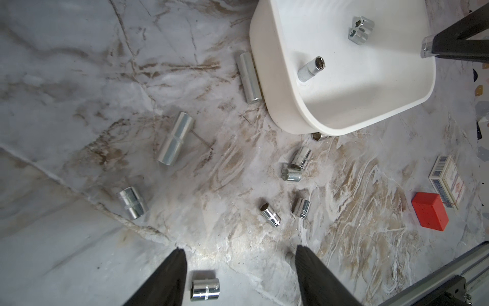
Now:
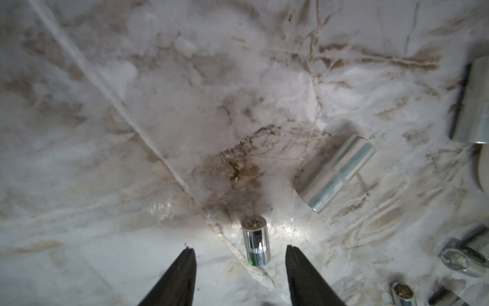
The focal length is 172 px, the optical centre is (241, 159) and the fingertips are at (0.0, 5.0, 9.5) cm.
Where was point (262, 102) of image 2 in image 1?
[109, 106]
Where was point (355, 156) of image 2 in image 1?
[181, 123]
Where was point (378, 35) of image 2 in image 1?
[175, 56]
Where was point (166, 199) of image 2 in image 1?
[43, 195]
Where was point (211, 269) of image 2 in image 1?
[105, 244]
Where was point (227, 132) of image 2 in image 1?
[86, 131]
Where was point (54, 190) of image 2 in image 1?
out of view
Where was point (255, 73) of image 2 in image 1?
[96, 88]
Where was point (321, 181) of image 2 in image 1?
[166, 145]
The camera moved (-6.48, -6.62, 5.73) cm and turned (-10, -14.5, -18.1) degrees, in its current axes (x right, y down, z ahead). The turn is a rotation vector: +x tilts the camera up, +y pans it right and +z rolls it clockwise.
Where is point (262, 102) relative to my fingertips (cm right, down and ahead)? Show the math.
In image 1: (109, 106)
Lens distortion: small
Without the rotation = (109, 106) rotated by (10, 14.5, 18.1) degrees = (185, 50)
Disparity in x = 185 - 262 = -77 px
Pixels from centre = 185 - 241 = -56 px
Depth = (focal length * move right - pixels from centre * move ahead) / disparity = (172 * (-6.48) - (-56) * 5.73) / (-77) = (-1114.56 - (-320.88)) / (-77) = -793.68 / (-77) = 10.3 cm
Right of the camera ≈ 1.3 cm
Down from the camera ≈ -3.1 cm
From the fingertips = (right, down, depth) - fingertips = (1.3, -3.1, 10.3) - (0.0, 5.0, 9.5) = (1.3, -8.1, 0.8) cm
Would closing now pinch that exact spot? no
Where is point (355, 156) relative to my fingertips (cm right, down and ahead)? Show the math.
In image 1: (181, 123)
Lens distortion: small
Without the rotation = (181, 123) rotated by (10, 14.5, 18.1) degrees = (243, 82)
Disparity in x = 243 - 355 = -112 px
Pixels from centre = 243 - 241 = 2 px
Depth = (focal length * move right - pixels from centre * move ahead) / disparity = (172 * (-6.48) - 2 * 5.73) / (-112) = (-1114.56 - 11.46) / (-112) = -1126.02 / (-112) = 10.1 cm
Right of the camera = (x - centre x) * depth / focal length = (355 - 241) * 10.1 / 172 = 6.7 cm
Down from the camera = (y - centre y) * depth / focal length = (156 - 159) * 10.1 / 172 = -0.2 cm
From the fingertips = (right, down, depth) - fingertips = (6.7, -0.2, 10.1) - (0.0, 5.0, 9.5) = (6.7, -5.2, 0.6) cm
Would closing now pinch that exact spot? no
